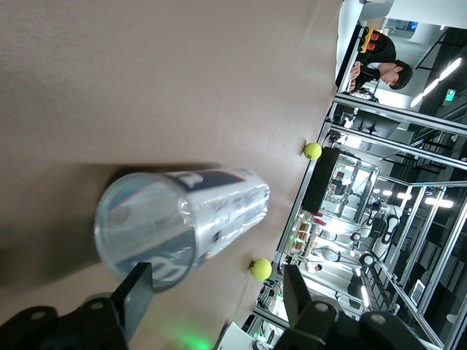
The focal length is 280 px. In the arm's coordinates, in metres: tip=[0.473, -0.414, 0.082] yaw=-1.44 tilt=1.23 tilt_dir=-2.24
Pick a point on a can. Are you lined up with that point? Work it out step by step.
Can: pixel (183, 222)
Spot straight below the gripper: (126, 238)
Gap right in the image ≈ 0.025 m
Gap up in the image ≈ 0.005 m
Image right, in the arm's axes = (cos(yaw), sin(yaw)) = (cos(-1.44), sin(-1.44)) = (0.130, -0.991)
Image up, in the arm's axes = (-sin(yaw), cos(yaw)) = (0.991, 0.130)
Move = gap right · image right + gap up · image up = 0.025 · (0.130, -0.991) + 0.005 · (0.991, 0.130) = (0.008, -0.024) m
New position = tip + move = (0.473, -0.414) + (0.008, -0.024) = (0.481, -0.438) m
Distance to move = √(0.008² + (-0.024)²) = 0.025 m
Lined up (within 0.02 m)? 0.025 ≥ 0.02, so no
